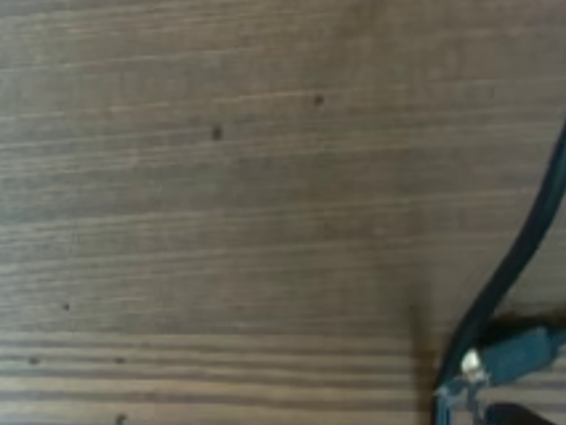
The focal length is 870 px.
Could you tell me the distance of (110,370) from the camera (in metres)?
0.280

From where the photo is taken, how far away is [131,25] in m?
0.264

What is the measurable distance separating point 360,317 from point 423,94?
0.235 feet

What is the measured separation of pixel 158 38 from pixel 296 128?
2.01 inches

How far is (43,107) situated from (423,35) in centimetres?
11.8

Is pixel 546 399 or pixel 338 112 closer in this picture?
pixel 338 112

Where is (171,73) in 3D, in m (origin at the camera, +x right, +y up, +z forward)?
(-0.035, 0.043, 0.267)

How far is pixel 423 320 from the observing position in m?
0.288

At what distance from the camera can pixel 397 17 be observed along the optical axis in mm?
273

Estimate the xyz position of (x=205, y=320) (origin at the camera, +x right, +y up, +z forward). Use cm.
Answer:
(-2.5, -3.4, 28.1)

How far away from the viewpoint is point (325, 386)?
288 mm

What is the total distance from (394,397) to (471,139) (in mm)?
83

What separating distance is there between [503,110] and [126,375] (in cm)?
14.3

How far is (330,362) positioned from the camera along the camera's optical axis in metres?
0.287

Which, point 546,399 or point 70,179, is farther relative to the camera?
point 546,399

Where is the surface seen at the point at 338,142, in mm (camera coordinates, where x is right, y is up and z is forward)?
(16, 22, 277)

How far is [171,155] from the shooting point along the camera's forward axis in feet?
0.890

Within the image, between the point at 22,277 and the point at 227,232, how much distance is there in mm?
67

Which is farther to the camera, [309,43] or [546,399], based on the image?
[546,399]

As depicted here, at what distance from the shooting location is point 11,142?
0.265 metres

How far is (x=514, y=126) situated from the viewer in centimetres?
28.2
